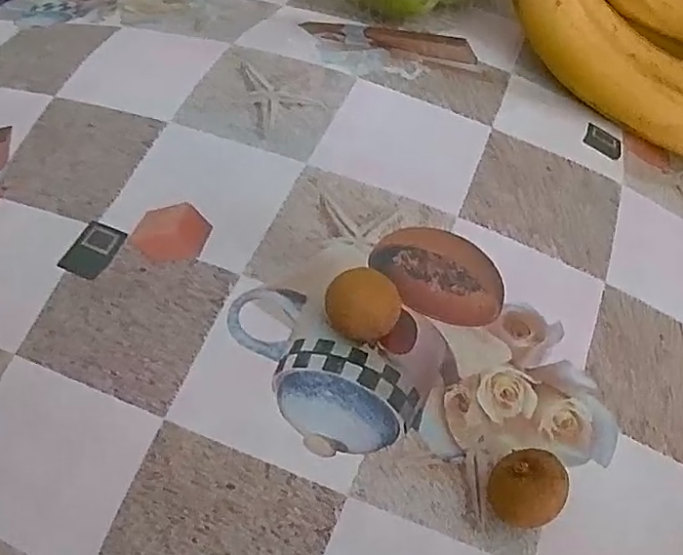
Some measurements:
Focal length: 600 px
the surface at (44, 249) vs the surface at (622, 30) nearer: The surface at (44, 249)
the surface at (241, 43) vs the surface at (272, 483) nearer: The surface at (272, 483)
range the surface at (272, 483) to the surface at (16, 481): 3.6 inches
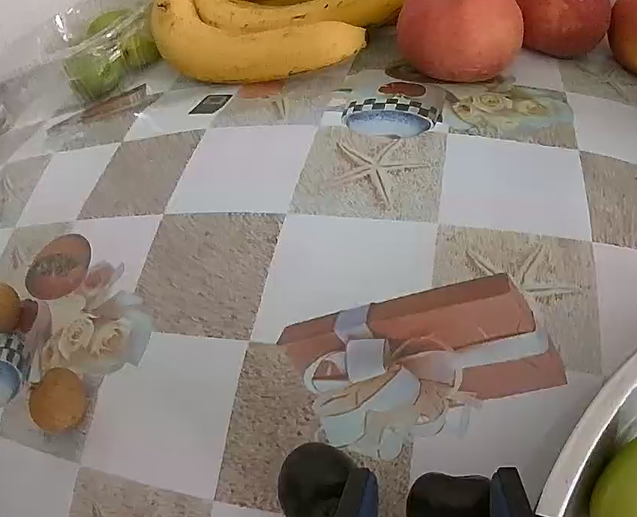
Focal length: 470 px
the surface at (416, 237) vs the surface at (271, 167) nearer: The surface at (416, 237)
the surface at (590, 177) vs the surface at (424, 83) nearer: The surface at (590, 177)
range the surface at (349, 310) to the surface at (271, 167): 3.7 inches
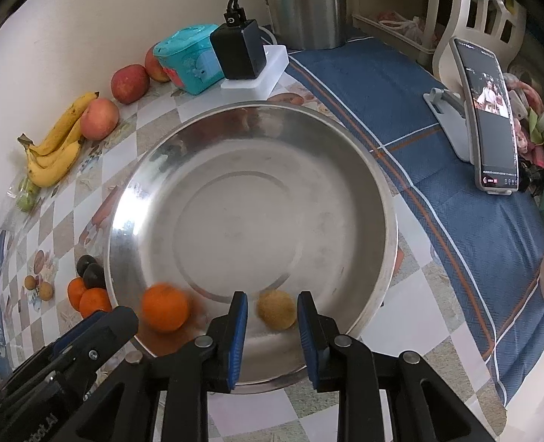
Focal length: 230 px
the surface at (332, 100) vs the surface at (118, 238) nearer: The surface at (118, 238)
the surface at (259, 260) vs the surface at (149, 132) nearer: The surface at (259, 260)
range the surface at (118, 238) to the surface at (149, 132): 6.4 inches
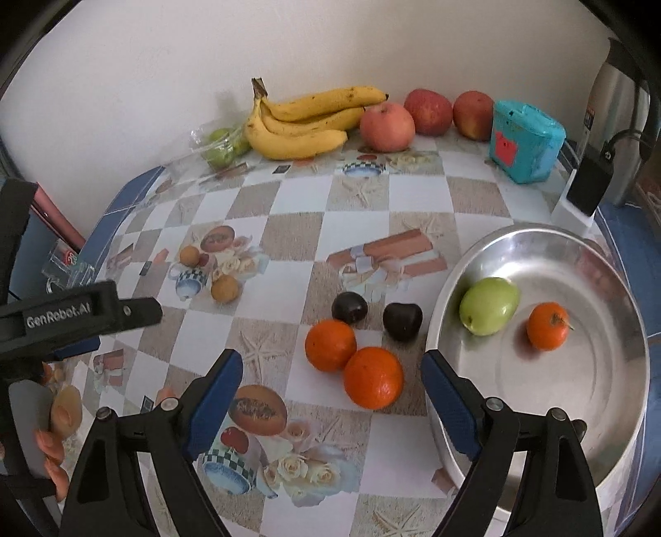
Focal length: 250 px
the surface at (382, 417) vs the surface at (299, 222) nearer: The surface at (382, 417)
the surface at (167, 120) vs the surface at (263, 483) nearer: The surface at (263, 483)
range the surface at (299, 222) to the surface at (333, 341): 5.9 inches
